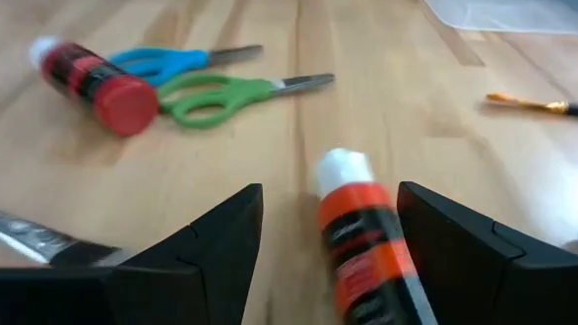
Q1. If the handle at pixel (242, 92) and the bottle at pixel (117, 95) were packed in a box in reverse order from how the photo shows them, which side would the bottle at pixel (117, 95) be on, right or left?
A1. right

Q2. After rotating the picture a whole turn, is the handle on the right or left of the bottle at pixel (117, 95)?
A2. right

